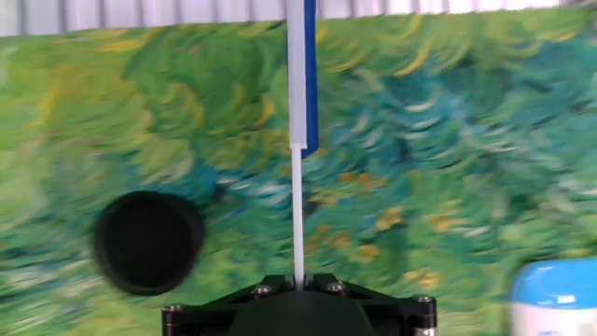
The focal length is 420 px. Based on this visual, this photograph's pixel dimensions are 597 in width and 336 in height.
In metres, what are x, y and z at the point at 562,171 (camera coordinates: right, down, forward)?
(0.263, -0.003, 0.428)

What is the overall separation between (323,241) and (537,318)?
0.740ft

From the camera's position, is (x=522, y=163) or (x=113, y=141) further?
(x=113, y=141)

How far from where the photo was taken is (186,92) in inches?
17.83

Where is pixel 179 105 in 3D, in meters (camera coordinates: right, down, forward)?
(-0.132, -0.073, 0.454)

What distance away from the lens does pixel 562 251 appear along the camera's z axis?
42.8 cm

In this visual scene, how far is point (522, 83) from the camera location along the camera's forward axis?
432mm

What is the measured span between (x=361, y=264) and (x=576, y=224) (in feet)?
0.723

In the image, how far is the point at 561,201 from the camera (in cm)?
42.8

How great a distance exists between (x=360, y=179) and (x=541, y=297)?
21.3 centimetres

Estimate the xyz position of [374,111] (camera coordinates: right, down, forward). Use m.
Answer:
(0.076, -0.066, 0.442)

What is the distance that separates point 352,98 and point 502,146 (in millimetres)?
161

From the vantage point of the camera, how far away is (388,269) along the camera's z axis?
441mm

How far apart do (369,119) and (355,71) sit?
53 millimetres

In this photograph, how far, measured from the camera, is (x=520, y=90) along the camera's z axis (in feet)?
1.417

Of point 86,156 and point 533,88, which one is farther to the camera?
point 86,156

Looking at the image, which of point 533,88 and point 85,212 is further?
point 85,212

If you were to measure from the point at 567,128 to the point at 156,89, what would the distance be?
42.9 cm

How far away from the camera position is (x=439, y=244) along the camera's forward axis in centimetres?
43.8

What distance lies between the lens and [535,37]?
1.411 ft

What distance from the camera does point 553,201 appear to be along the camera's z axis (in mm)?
429
